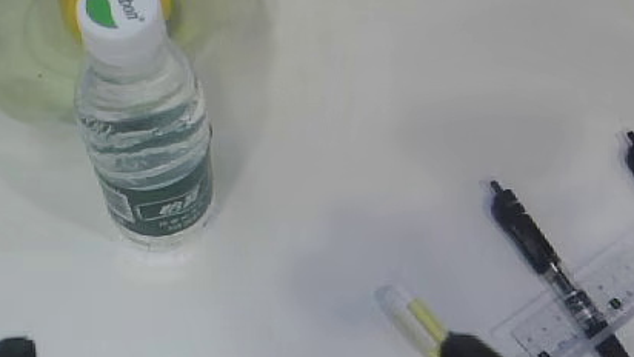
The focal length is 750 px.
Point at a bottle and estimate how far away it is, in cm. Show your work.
Pixel: (143, 120)
Edge pixels: (80, 129), (200, 92)
Size in the image = sqrt((200 - 80)^2 + (129 - 92)^2) = 126 px
Actual size ≈ 5.5 cm
Distance = focal length * actual size / size in the image = 750 * 5.5 / 126 = 32.7 cm
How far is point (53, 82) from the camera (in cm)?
47.9
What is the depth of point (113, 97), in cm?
30.5
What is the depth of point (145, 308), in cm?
40.9
